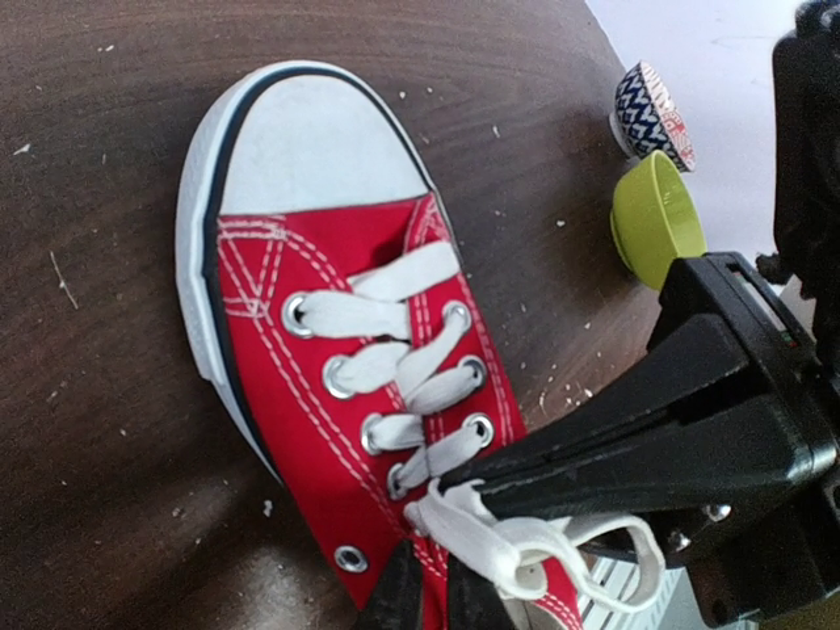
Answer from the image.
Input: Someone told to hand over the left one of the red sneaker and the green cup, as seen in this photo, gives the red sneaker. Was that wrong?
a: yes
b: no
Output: b
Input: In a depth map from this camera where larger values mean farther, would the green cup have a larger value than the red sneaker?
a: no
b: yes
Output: b
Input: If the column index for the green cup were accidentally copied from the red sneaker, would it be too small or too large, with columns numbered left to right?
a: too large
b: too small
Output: b
